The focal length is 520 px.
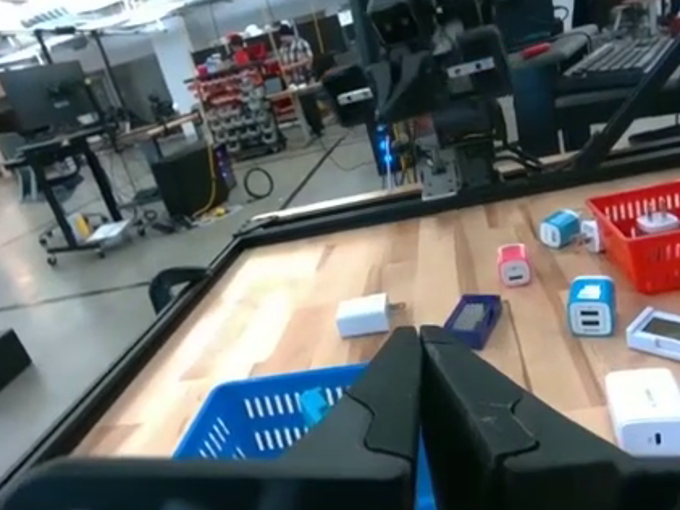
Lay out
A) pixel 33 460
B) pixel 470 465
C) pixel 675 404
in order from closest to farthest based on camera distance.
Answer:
1. pixel 470 465
2. pixel 675 404
3. pixel 33 460

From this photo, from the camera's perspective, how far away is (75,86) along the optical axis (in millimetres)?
3556

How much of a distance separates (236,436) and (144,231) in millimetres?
4360

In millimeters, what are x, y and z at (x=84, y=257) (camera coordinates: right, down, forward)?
(-1968, 19, 4157)

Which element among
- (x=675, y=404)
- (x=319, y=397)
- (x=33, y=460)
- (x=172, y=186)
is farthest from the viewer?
(x=172, y=186)

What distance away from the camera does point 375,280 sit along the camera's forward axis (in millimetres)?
584

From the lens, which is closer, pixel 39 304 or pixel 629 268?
pixel 629 268

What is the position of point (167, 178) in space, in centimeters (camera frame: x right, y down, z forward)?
(-129.0, -57.5, 400.4)

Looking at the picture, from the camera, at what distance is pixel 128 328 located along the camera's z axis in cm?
276.5

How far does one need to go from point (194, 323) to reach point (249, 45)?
439.8cm

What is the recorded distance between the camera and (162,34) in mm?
4652

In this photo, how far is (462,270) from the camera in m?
0.548

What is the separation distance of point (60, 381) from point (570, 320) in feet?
8.287

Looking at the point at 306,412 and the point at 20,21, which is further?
the point at 20,21

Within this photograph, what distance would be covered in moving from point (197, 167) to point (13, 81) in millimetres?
1285

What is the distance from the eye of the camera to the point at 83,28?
4.528 meters

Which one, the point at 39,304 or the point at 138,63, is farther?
the point at 138,63

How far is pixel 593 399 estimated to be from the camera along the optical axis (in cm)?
32.6

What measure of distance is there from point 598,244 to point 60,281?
3927mm

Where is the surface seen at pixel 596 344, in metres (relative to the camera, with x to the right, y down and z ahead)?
(0.190, 0.067, 0.375)

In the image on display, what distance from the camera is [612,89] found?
89.6 cm

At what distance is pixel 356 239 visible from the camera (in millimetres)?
725

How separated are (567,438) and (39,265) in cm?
481.8
